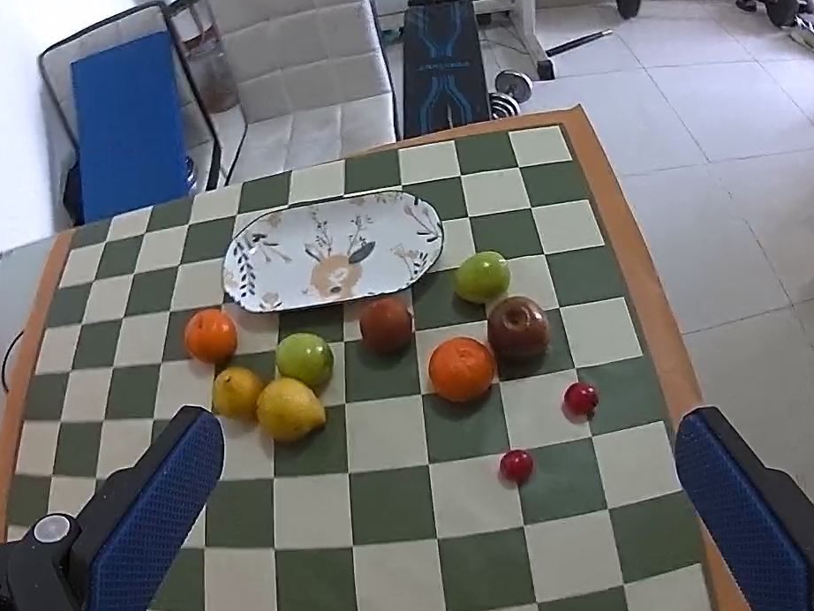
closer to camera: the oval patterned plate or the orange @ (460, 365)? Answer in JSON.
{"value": "orange"}
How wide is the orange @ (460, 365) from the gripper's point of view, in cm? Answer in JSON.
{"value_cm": 6.3}
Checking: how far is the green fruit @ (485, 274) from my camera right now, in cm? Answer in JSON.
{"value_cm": 57.2}
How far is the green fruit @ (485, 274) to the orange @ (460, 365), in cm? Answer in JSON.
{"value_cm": 11.0}
